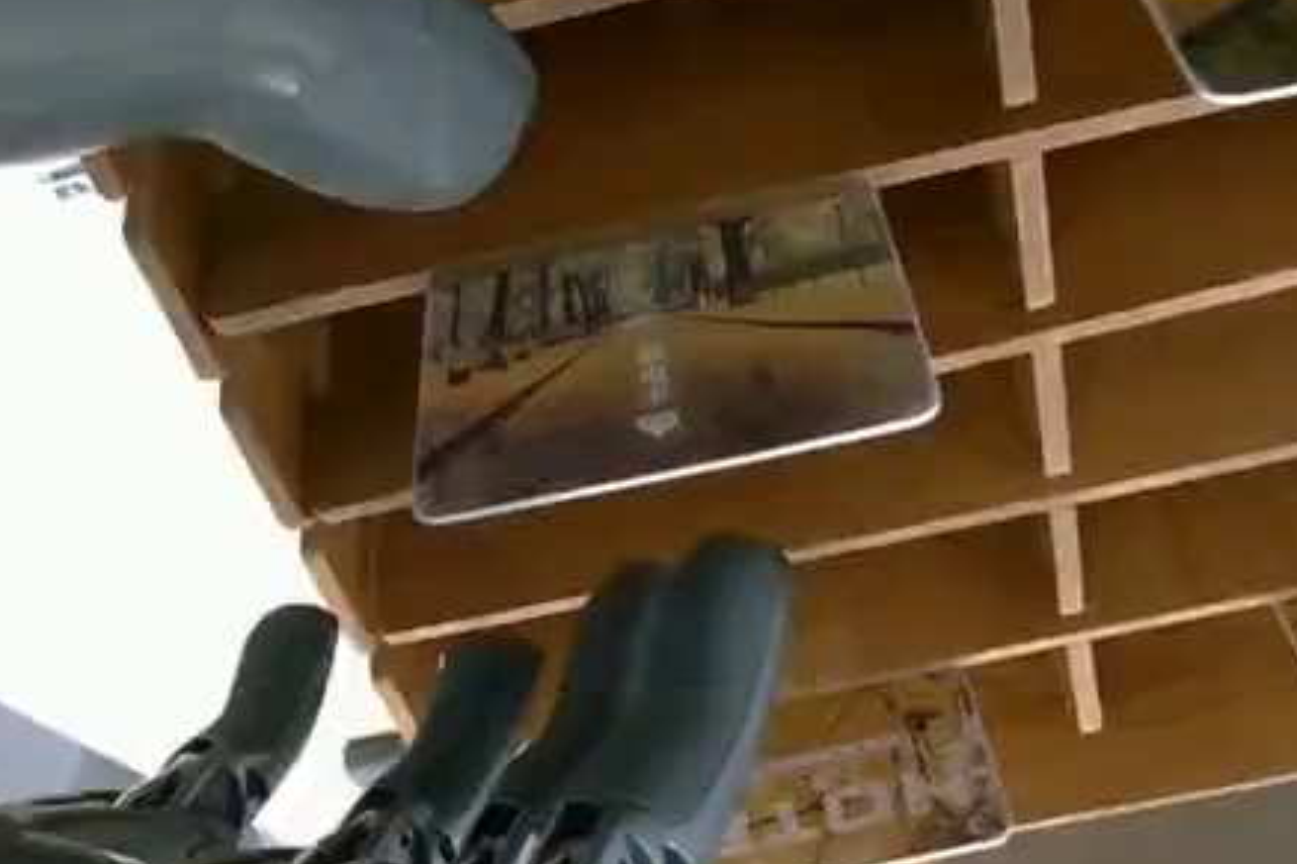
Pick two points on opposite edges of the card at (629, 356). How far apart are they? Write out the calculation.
True size ≈ 5.3 cm
Edge pixels: (417, 401), (911, 297)
Size in the image = √((911 − 417)² + (401 − 297)²) = 505 px
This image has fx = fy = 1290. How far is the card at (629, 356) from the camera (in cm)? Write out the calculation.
Depth = focal length × true size / size in the image = 1290 × 5.3 / 505 = 13.5 cm
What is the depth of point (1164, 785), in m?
0.20
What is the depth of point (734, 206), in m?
0.15
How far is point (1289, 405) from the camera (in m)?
0.16
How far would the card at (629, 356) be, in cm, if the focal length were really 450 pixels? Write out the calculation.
Depth = focal length × true size / size in the image = 450 × 5.3 / 505 = 4.7 cm
